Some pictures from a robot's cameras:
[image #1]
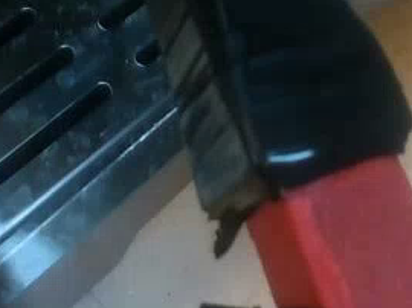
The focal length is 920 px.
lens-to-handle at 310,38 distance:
11 centimetres
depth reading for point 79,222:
26 centimetres
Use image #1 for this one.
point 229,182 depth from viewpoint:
11 centimetres
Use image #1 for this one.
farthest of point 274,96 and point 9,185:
point 9,185
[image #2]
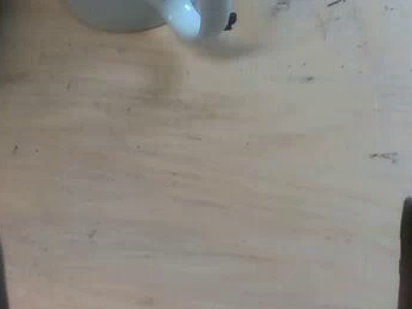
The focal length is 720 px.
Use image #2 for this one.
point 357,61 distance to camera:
34 centimetres
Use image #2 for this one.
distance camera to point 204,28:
32 centimetres
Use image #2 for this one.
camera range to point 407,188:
30 centimetres
